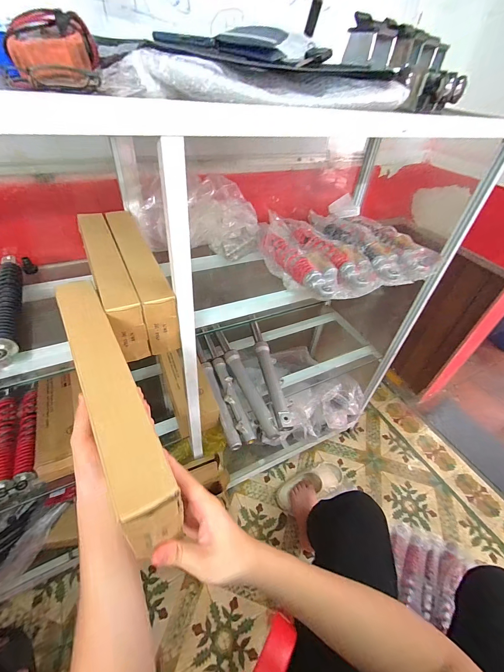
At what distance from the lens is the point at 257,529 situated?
1.047m

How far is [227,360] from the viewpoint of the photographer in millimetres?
941

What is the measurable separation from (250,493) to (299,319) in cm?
72.5

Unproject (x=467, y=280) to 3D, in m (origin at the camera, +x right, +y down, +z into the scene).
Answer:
(0.827, -0.212, 1.120)

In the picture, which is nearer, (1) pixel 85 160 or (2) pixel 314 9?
(2) pixel 314 9

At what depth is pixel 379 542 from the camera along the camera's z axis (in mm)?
643

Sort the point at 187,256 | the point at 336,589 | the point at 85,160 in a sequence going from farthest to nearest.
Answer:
1. the point at 85,160
2. the point at 187,256
3. the point at 336,589

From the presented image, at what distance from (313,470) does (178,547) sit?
3.175ft

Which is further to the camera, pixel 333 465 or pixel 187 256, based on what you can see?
pixel 333 465

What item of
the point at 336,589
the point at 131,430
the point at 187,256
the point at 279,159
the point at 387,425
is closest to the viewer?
the point at 131,430

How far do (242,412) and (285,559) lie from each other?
493 mm

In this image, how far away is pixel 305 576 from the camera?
32.0 cm

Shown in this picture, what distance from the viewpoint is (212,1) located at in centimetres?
59.5

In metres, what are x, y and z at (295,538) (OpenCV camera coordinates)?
(0.151, 0.711, 1.026)

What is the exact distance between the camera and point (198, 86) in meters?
0.343

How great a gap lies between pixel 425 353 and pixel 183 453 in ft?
3.834

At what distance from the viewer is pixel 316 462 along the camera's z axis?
1233 mm

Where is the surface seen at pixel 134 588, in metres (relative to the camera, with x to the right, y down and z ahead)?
(-0.141, 0.303, 0.350)

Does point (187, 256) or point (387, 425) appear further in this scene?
point (387, 425)

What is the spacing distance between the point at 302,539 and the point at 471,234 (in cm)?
142.0

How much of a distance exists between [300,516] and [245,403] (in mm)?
505

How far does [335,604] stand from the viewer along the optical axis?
1.024 ft

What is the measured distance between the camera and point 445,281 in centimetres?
117.8
